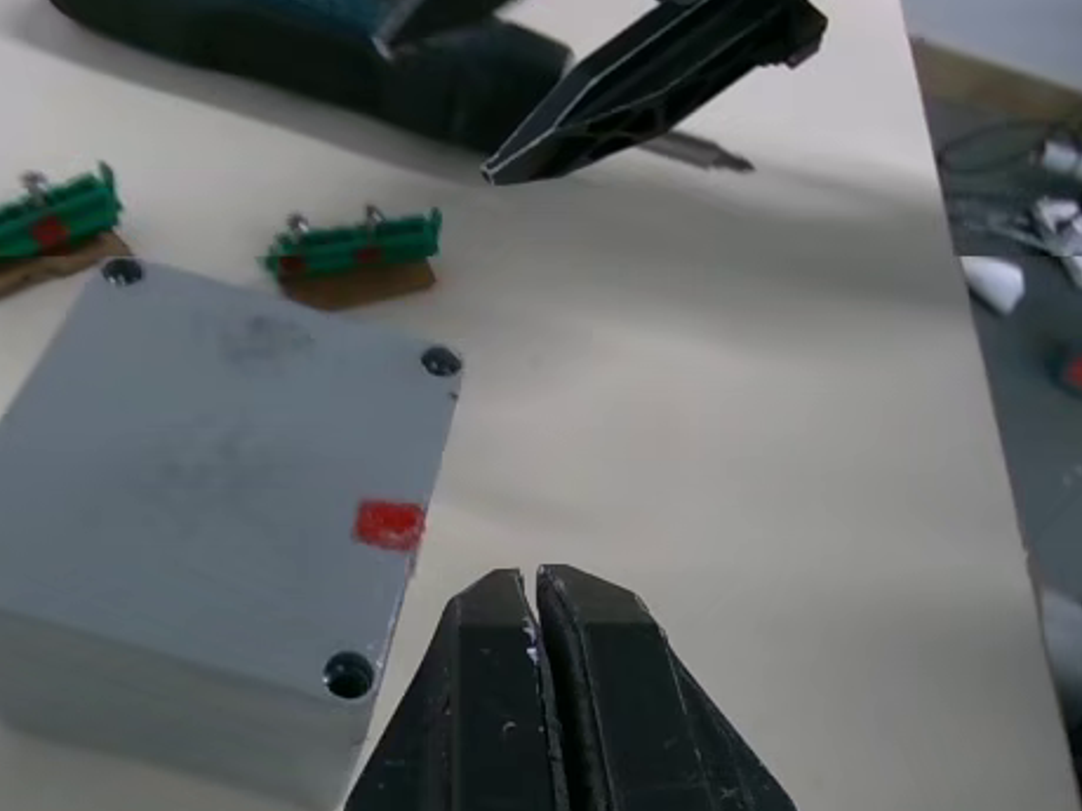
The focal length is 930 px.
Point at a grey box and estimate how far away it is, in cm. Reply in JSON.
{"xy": [163, 572], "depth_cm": 14.2}
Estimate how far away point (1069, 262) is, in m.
1.492
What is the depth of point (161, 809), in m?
0.166
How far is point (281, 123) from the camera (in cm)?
28.6
